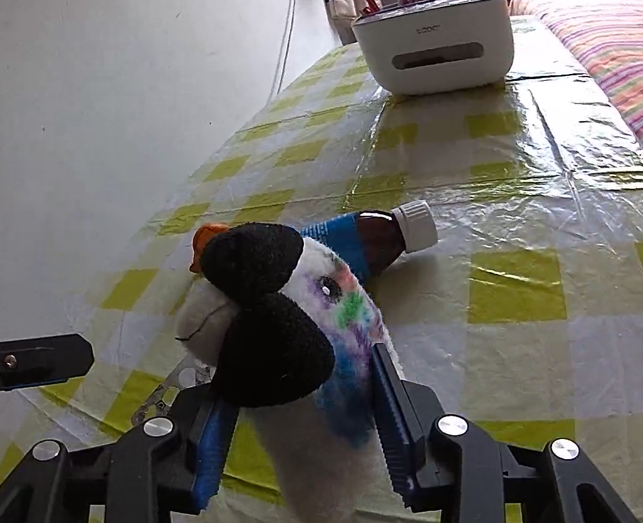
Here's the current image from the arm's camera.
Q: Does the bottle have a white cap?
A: Yes, the bottle's cap is white.
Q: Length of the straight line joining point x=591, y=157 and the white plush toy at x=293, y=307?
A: Point x=591, y=157 and the white plush toy at x=293, y=307 sit about 29.8 cm from each other.
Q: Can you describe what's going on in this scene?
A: A gripper with black jaws is positioned around a plush toy with black, white and multicoloured patches. A brown bottle with a blue label lies behind the toy, and a white box-like item with a dark slot sits farther back. Everything rests on a shiny checked cover, with a pale surface on the left and striped fabric at the top right.
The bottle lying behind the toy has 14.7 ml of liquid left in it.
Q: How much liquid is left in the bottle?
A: 14.7 ml
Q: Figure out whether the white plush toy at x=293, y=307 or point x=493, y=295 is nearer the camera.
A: Between point x=493, y=295 and the white plush toy at x=293, y=307, the one that comes first in depth is the white plush toy at x=293, y=307.
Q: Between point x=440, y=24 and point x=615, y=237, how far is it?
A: The straight-line distance between point x=615, y=237 and point x=440, y=24 is 31.0 cm.
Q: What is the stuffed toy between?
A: It is between the two black jaws of the gripper.
